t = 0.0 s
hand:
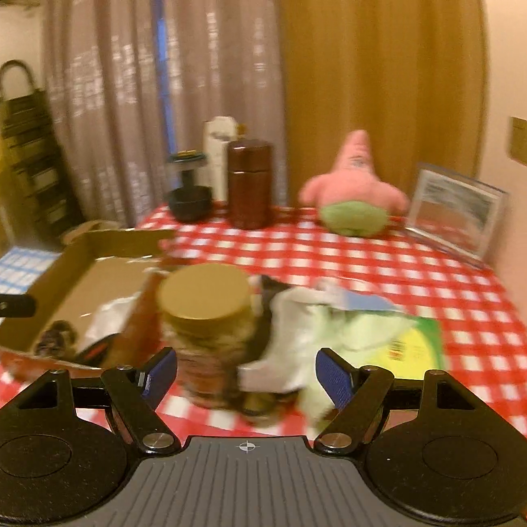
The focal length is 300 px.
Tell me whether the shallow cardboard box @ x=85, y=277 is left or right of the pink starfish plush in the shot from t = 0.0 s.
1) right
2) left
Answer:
2)
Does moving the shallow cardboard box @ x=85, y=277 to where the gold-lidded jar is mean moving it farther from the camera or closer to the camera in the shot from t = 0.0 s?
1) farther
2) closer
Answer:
2)
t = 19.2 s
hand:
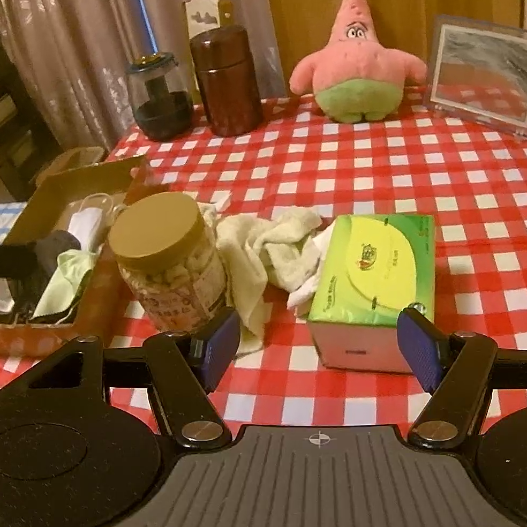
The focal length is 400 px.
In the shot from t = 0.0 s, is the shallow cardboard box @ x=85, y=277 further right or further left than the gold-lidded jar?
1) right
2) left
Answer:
2)
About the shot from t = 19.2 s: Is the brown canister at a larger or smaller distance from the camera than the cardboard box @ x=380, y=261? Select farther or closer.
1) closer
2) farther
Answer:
2)
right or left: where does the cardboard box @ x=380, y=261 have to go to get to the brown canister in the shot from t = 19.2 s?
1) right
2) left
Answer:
2)
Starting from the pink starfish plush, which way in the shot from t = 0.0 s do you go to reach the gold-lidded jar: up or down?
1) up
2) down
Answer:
2)
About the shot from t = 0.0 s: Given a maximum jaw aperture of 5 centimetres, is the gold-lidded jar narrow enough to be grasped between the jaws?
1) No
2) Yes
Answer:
1)
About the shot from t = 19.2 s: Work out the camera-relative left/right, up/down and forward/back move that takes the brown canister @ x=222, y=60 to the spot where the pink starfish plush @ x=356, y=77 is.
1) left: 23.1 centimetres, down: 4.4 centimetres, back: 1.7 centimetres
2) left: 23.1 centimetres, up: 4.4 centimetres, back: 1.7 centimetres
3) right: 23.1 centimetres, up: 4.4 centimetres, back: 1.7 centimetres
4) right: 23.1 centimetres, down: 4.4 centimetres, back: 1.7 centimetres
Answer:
4)
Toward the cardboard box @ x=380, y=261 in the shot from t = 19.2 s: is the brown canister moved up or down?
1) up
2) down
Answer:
2)
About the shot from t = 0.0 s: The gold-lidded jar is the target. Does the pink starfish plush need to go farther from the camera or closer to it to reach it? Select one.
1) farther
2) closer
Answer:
2)
